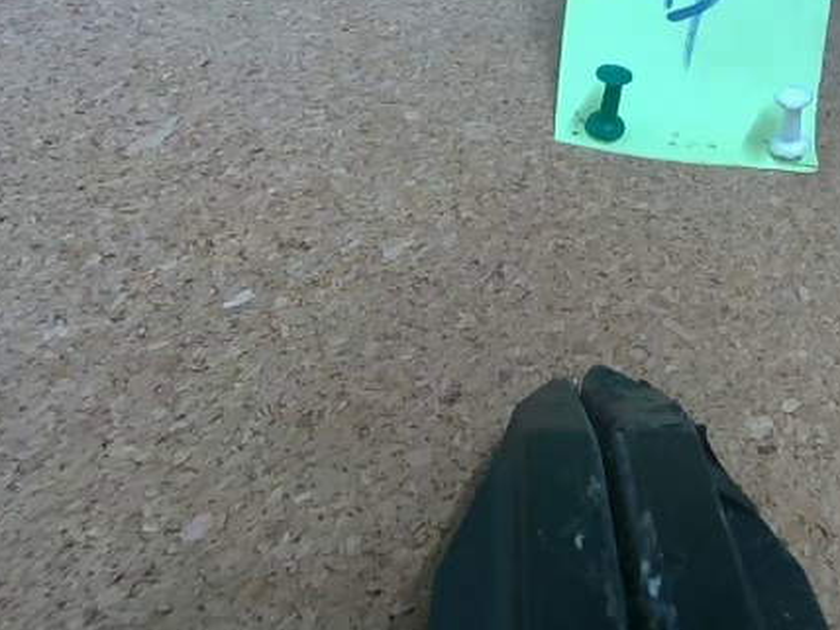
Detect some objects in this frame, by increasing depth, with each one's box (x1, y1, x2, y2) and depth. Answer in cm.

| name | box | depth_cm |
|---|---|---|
| dark green push pin | [585, 65, 632, 143] | 14.6 |
| white push pin | [769, 86, 813, 161] | 15.0 |

